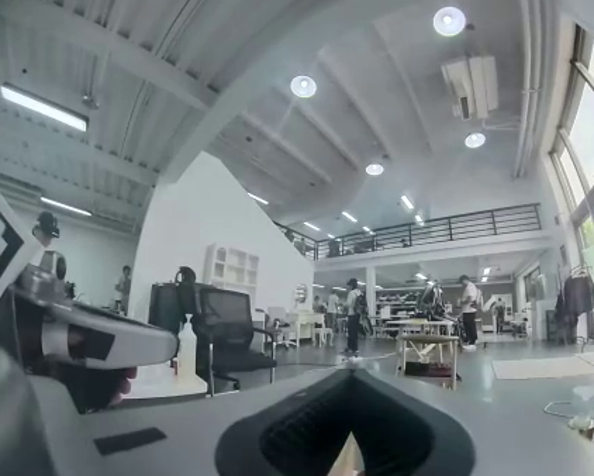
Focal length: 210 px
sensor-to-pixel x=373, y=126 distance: 18 ft.
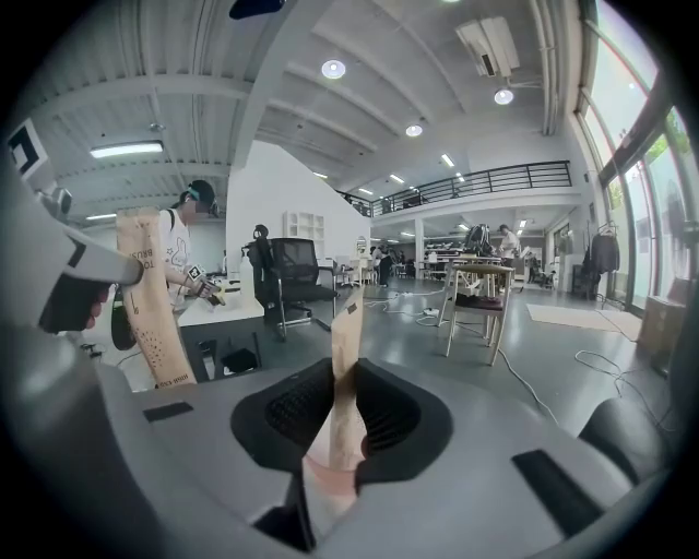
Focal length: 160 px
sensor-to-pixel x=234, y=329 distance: 2 ft.
